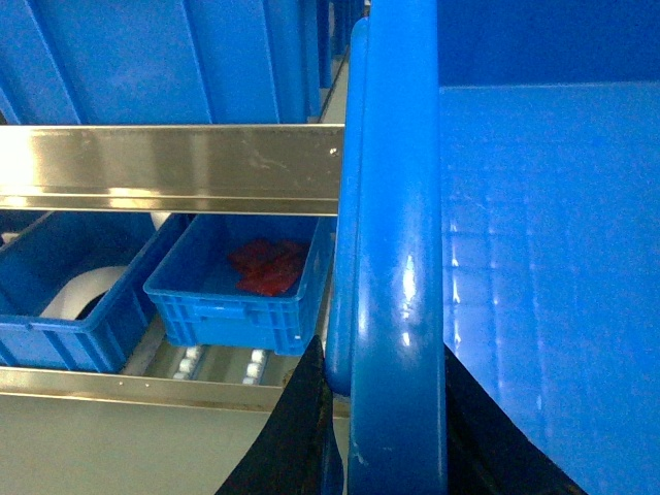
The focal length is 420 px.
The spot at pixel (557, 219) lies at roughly 24.1 centimeters from the camera.
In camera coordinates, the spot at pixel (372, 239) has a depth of 7.5 centimeters.
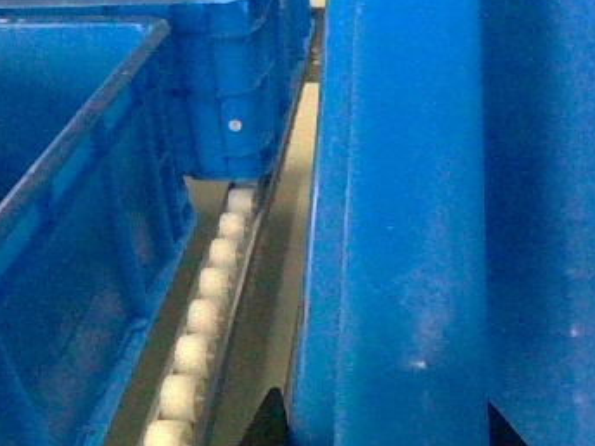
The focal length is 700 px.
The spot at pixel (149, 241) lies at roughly 47.0 centimeters from the camera.
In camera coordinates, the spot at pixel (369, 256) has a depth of 7.3 centimeters.
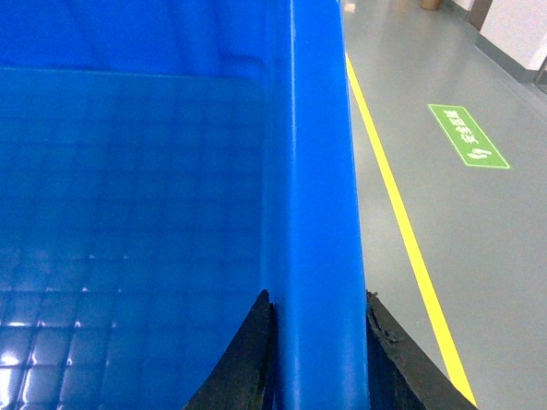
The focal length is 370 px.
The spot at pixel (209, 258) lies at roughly 23.4 centimeters from the camera.
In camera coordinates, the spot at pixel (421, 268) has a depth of 130.3 centimeters.
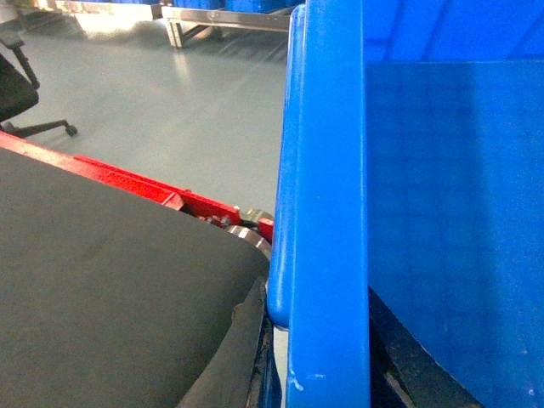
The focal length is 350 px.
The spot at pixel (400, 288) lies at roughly 21.9 centimeters from the camera.
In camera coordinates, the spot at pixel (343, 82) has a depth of 8.1 centimeters.
